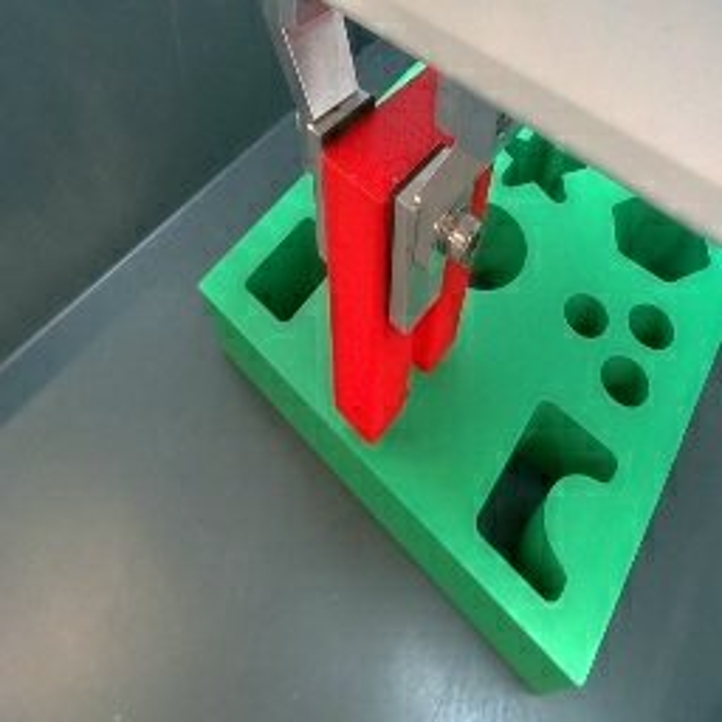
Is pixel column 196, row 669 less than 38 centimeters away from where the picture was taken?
yes
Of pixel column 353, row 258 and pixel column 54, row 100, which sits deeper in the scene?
pixel column 54, row 100
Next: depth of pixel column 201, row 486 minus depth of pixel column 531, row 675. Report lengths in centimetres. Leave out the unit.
6.1
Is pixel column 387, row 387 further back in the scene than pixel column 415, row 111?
yes
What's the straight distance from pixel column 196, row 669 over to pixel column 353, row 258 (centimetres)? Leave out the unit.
17.5
